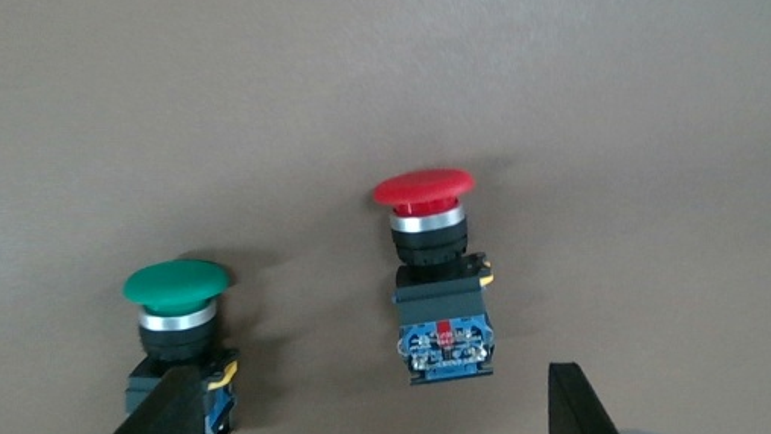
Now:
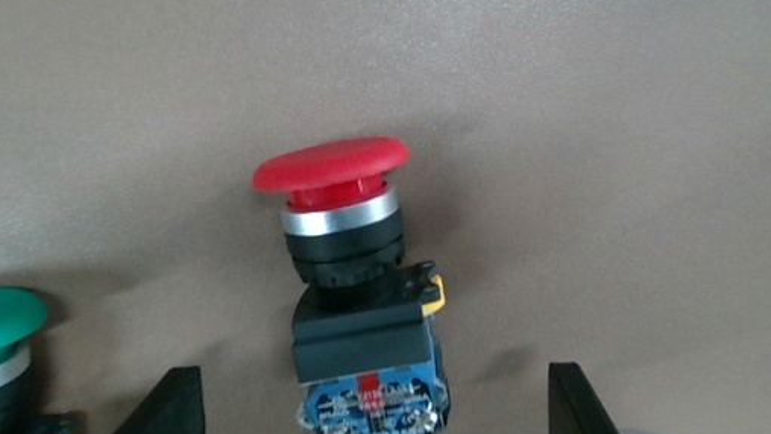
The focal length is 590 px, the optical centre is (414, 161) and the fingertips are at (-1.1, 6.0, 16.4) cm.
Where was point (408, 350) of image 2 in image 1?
[469, 307]
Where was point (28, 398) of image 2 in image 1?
[215, 333]
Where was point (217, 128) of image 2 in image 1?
[344, 157]
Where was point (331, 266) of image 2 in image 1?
[422, 251]
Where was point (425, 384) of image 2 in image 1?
[479, 330]
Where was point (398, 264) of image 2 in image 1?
[463, 253]
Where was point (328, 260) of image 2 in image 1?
[420, 248]
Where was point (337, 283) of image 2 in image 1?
[427, 262]
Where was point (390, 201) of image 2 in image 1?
[460, 212]
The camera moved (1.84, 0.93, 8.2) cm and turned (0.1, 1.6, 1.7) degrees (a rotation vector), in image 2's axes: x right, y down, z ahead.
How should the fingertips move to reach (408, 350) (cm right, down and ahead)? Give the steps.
Match in image 1: (469, 307)
Lens distortion: small
Corrected for the turn = (469, 307) rotated by (-0.1, -1.6, -1.7) degrees = (457, 306)
Parallax in x = 457 - 408 = 49 px
Pixels from centre = 457 - 414 = 43 px
Depth = (focal length * move right - pixels from centre * move ahead) / parallax = (590 * 1.84 - 43 * 8.2) / 49 = (1085.6 - 352.6) / 49 = 733 / 49 = 15.0 cm
Right of the camera = (x - centre x) * depth / focal length = (408 - 414) * 15.0 / 590 = -0.2 cm
Down from the camera = (y - centre y) * depth / focal length = (350 - 161) * 15.0 / 590 = 4.8 cm
From the fingertips = (right, down, depth) - fingertips = (-0.2, 4.8, 15.0) - (-1.1, 6.0, 16.4) = (0.9, -1.2, -1.4) cm
Would the fingertips close on that exact spot? maybe
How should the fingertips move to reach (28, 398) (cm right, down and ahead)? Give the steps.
Match in image 1: (215, 333)
Lens distortion: small
Corrected for the turn = (215, 333) rotated by (-0.1, -1.6, -1.7) degrees = (202, 342)
Parallax in x = 202 - 28 = 174 px
Pixels from centre = 202 - 414 = -212 px
Depth = (focal length * move right - pixels from centre * move ahead) / parallax = (590 * 1.84 - (-212) * 8.2) / 174 = (1085.6 - (-1738.4)) / 174 = 2824 / 174 = 16.2 cm
Right of the camera = (x - centre x) * depth / focal length = (28 - 414) * 16.2 / 590 = -10.6 cm
Down from the camera = (y - centre y) * depth / focal length = (398 - 161) * 16.2 / 590 = 6.5 cm
From the fingertips = (right, down, depth) - fingertips = (-10.6, 6.5, 16.2) - (-1.1, 6.0, 16.4) = (-9.5, 0.5, -0.2) cm
Would the fingertips close on that exact spot? no
